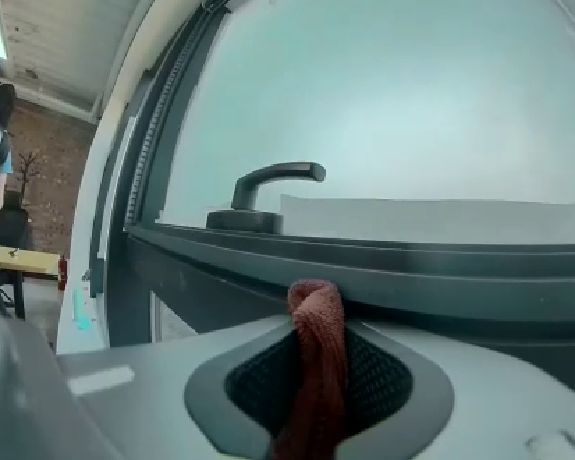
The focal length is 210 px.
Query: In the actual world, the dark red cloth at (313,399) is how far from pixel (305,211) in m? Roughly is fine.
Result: 0.16 metres.
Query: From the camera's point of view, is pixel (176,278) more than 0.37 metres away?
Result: No.
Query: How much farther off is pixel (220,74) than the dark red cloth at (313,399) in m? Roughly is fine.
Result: 0.34 metres.
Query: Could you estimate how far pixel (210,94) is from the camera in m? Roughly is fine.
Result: 0.45 metres.
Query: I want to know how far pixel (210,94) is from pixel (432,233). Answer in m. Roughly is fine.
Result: 0.54 metres.
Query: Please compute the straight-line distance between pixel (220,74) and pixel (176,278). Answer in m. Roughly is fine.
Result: 0.48 metres.
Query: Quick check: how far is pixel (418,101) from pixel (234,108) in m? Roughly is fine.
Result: 0.32 metres.
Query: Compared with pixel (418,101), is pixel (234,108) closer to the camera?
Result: No.
